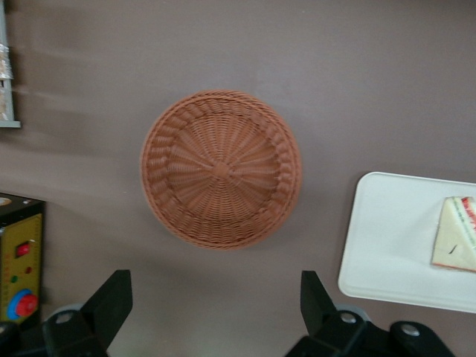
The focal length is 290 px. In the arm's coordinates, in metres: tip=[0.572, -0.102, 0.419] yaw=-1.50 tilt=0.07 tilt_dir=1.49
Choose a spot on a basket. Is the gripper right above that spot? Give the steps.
Basket: at (222, 174)
Going straight down, the gripper lands at: (247, 177)
Error right in the picture ≈ -0.050 m
Error up in the picture ≈ 0.006 m
Picture right, in the arm's axes = (cos(yaw), sin(yaw)) = (cos(-1.50), sin(-1.50)) = (0.071, -0.997)
Picture up, in the arm's axes = (-sin(yaw), cos(yaw)) = (0.997, 0.071)
Move = error right * picture right + error up * picture up = -0.050 * (0.071, -0.997) + 0.006 * (0.997, 0.071) = (0.002, 0.050) m
Target = tip + move = (0.572, -0.102) + (0.002, 0.050) = (0.574, -0.052) m
Distance to move = sqrt(0.002^2 + 0.050^2) = 0.050 m
Lined up (within 0.02 m)? 0.050 >= 0.02, so no
